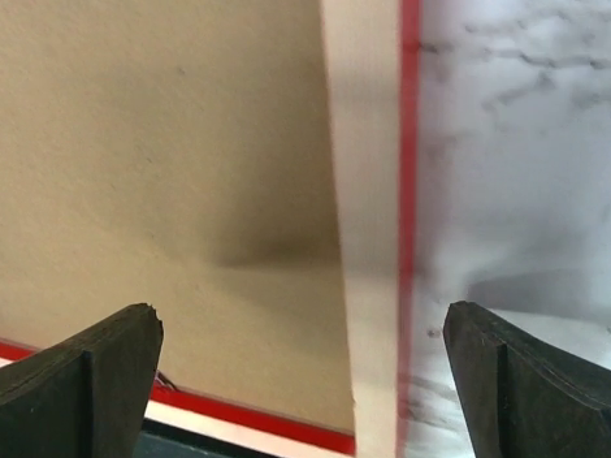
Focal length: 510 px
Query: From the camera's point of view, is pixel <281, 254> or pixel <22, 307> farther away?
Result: pixel <22, 307>
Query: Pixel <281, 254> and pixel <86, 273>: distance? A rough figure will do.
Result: ~4 inches
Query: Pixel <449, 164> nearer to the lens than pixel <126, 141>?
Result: yes
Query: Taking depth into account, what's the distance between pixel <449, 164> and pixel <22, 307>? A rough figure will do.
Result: ~8 inches
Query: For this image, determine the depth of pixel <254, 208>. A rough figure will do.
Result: ~6 inches
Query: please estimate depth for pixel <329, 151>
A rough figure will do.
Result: ~5 inches
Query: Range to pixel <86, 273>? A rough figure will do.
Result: ~8 inches
